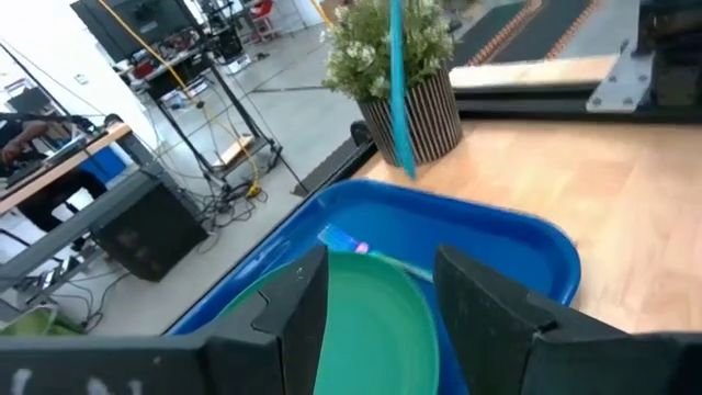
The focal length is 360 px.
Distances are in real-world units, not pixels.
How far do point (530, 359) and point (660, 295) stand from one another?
28.1cm

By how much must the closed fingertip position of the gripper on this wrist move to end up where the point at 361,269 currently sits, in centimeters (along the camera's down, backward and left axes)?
(5.1, -25.2, 0.2)

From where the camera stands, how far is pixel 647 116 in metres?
0.382

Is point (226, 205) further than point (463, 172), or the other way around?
point (226, 205)

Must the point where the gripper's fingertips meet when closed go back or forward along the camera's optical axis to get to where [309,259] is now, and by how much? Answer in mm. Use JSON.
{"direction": "back", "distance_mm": 18}

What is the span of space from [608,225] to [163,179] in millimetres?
2338

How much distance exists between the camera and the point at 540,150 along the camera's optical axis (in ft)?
1.424

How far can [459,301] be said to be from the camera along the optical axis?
0.300ft

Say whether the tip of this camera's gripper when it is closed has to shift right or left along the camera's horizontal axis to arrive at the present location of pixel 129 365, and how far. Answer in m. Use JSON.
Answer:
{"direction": "left", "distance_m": 0.033}

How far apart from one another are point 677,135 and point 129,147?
8.407 feet

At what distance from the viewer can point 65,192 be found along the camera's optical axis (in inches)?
100.54

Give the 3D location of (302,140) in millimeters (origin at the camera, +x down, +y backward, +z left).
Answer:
(-500, -2983, 432)

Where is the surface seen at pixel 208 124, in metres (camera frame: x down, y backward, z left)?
(-0.736, -3.423, 1.399)

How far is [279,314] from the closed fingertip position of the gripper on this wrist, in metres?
0.052

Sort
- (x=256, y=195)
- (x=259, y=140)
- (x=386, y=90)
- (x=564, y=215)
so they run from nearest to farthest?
1. (x=564, y=215)
2. (x=386, y=90)
3. (x=256, y=195)
4. (x=259, y=140)

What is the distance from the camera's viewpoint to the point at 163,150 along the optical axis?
3.461m

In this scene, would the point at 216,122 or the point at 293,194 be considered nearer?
the point at 293,194

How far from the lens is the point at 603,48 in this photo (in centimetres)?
203.7

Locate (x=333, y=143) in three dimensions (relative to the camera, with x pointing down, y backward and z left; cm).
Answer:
(-43.5, -269.4, 14.9)

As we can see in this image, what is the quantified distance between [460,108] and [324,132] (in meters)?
2.459

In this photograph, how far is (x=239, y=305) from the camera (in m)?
0.067

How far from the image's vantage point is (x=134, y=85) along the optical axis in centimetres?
230.1

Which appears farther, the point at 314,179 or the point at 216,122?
the point at 216,122

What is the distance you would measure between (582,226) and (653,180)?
0.084m

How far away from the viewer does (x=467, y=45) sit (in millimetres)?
2963

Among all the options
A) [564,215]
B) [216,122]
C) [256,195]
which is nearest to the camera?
[564,215]

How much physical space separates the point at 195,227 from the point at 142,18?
1316 mm
